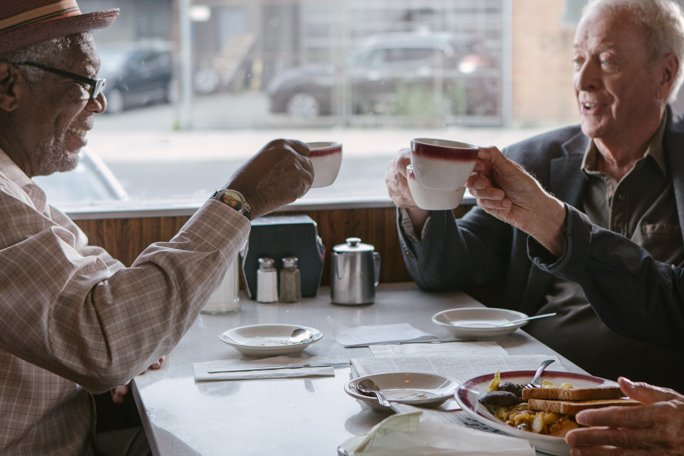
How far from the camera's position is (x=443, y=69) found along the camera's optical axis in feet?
11.9

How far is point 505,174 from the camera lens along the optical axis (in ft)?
6.56

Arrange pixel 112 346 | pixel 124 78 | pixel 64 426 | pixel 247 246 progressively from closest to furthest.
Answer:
1. pixel 112 346
2. pixel 64 426
3. pixel 247 246
4. pixel 124 78

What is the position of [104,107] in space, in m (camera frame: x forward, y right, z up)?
(2.00, -0.53, 0.27)

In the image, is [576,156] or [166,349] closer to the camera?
[166,349]

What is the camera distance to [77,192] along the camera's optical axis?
291cm

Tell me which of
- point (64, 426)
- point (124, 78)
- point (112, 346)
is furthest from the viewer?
point (124, 78)

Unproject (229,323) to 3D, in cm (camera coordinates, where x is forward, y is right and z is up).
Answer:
(222, -28, -24)

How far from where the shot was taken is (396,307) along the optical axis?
7.73 feet

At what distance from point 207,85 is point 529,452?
2.56m

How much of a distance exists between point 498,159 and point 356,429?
827 millimetres

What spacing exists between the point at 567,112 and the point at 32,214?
7.37ft

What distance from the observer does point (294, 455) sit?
4.35ft

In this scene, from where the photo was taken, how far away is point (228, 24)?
11.4ft

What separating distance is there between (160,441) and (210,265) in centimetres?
30

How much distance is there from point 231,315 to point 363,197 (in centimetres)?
76

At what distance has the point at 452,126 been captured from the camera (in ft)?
10.6

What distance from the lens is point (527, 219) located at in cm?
197

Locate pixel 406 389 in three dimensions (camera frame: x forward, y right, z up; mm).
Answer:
(1597, 117, -293)

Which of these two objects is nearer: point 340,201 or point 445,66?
point 340,201

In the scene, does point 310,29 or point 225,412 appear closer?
point 225,412

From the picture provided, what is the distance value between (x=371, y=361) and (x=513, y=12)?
6.46 ft

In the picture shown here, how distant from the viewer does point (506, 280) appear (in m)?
2.65
